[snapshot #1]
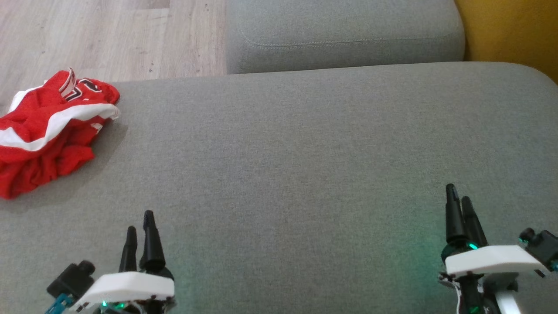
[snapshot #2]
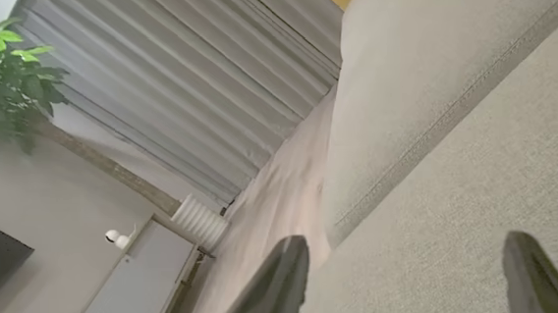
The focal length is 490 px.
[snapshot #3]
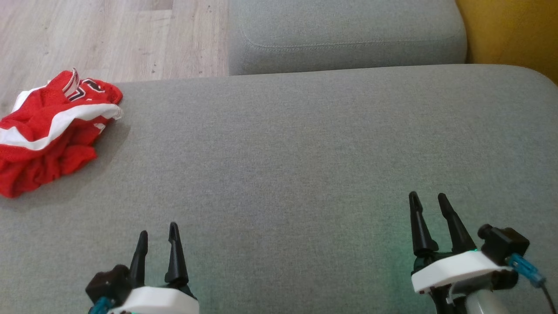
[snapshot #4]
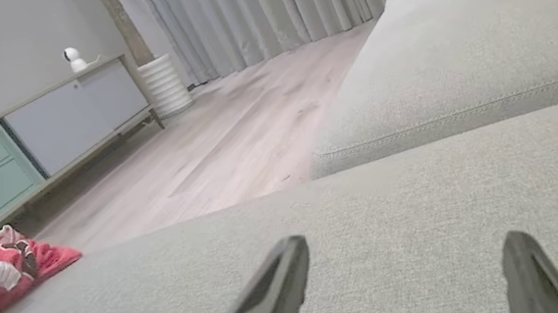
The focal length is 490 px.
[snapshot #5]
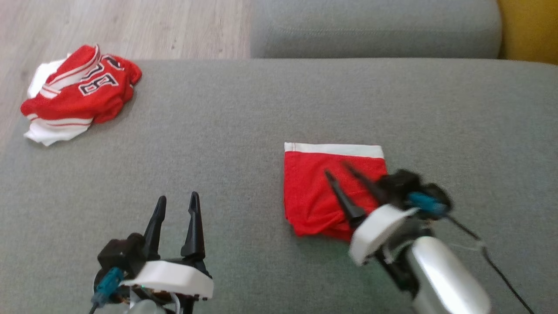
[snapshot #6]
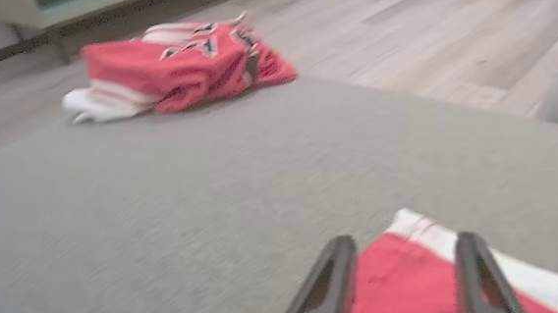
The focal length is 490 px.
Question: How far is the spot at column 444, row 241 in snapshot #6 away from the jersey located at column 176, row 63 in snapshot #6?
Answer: 0.36 metres

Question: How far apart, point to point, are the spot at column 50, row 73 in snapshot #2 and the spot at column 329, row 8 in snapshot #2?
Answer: 1.87 metres

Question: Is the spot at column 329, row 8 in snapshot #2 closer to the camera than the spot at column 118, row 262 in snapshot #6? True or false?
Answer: false

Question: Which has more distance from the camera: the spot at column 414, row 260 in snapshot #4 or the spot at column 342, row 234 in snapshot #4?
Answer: the spot at column 342, row 234 in snapshot #4

